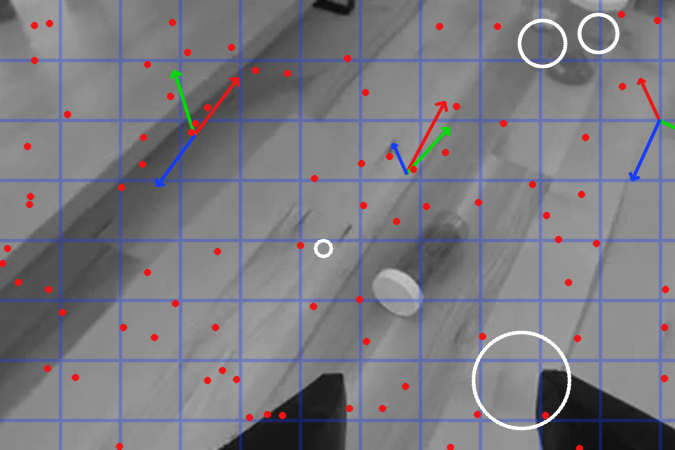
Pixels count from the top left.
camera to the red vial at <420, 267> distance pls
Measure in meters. 0.309 m
